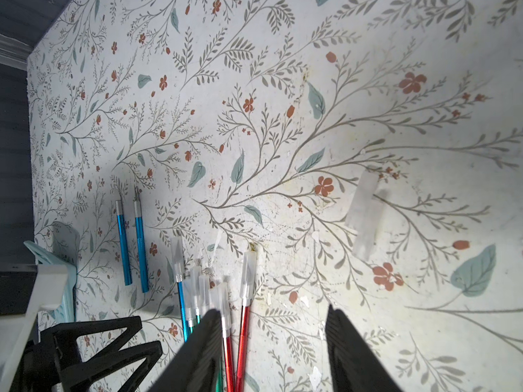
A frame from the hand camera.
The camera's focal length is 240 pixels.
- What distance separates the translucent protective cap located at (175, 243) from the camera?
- The camera sees the translucent protective cap located at (175, 243) at a depth of 28.2 centimetres.
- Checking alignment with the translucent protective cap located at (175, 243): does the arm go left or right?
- From the hand's current position, the translucent protective cap located at (175, 243) is to the left.
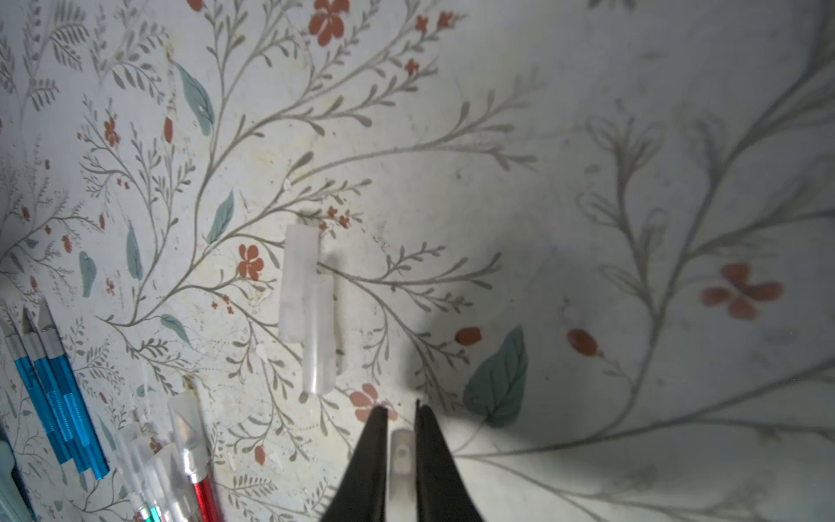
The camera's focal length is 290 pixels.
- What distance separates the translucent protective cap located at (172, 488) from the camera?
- The camera sees the translucent protective cap located at (172, 488) at a depth of 17.4 centimetres.
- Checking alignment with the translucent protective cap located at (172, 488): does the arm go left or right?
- From the hand's current position, the translucent protective cap located at (172, 488) is to the left.
